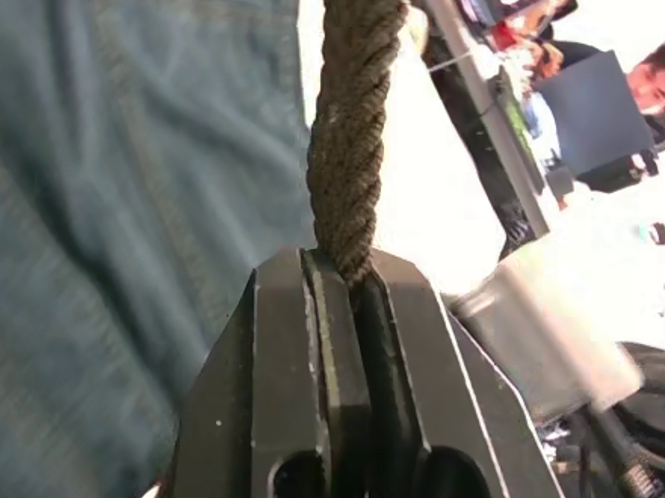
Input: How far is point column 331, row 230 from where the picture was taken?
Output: Approx. 8.2 centimetres
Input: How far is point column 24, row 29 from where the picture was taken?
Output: Approx. 20.9 centimetres
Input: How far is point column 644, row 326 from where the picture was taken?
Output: Approx. 24.2 centimetres
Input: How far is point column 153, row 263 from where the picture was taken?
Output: Approx. 23.4 centimetres
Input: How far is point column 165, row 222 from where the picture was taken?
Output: Approx. 24.9 centimetres
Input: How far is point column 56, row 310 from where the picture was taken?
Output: Approx. 18.9 centimetres
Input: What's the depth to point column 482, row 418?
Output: Approx. 6.3 centimetres
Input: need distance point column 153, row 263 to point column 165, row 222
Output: Approx. 2.2 centimetres
